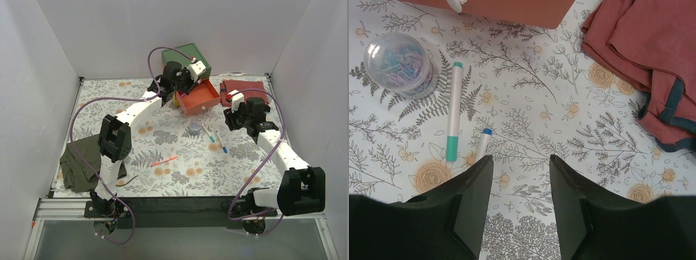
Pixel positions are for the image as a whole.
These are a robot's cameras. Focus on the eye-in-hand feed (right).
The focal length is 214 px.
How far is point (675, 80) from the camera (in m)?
0.27
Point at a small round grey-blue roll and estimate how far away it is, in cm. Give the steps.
Location: (400, 65)
Edge pixels: (390, 89), (414, 38)
Apparent size = sqrt((414 - 390)^2 + (89 - 38)^2) = 56 px
True size ≈ 5.8 cm
Depth = focal length * true size / apparent size = 214 * 5.8 / 56 = 22.2 cm
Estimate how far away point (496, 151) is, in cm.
27.3
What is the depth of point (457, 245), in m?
0.07
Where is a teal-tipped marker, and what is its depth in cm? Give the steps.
Location: (453, 111)
Edge pixels: (450, 161), (458, 62)
Apparent size = sqrt((458 - 450)^2 + (161 - 62)^2) = 99 px
True size ≈ 12.3 cm
Depth = focal length * true size / apparent size = 214 * 12.3 / 99 = 26.6 cm
